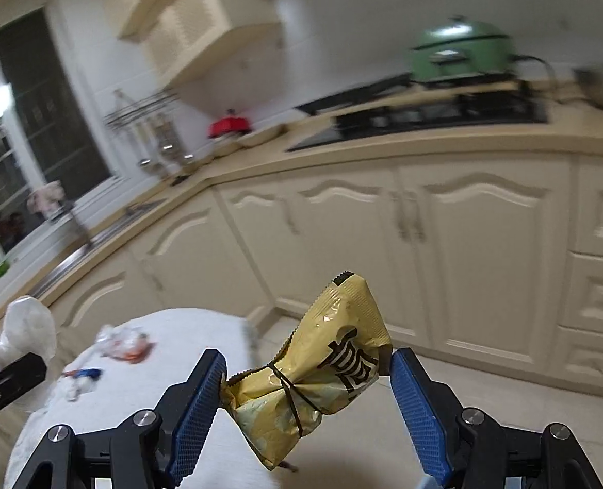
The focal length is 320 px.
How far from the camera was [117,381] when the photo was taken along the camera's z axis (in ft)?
1.345

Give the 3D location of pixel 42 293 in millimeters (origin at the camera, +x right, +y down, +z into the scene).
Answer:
(-934, 153, 852)

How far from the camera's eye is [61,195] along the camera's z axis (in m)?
1.128

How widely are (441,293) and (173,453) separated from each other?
2.874 feet

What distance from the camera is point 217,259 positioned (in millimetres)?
1285

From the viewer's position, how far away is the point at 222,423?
27.4 cm

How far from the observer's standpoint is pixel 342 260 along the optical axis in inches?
40.02

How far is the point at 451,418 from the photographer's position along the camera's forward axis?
7.0 cm

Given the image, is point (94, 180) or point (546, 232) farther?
point (94, 180)

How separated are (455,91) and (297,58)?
94.2 centimetres

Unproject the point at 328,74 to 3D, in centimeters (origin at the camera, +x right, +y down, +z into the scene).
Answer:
(11.7, -75.2, 125.4)

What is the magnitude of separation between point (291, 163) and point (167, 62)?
43.60 inches

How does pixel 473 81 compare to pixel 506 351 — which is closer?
pixel 473 81

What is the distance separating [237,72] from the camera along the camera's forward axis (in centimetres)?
153.5

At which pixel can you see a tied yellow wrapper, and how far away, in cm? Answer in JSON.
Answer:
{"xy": [313, 376], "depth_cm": 10.2}

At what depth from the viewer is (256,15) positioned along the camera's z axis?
3.588 ft

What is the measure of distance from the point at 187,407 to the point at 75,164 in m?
1.803
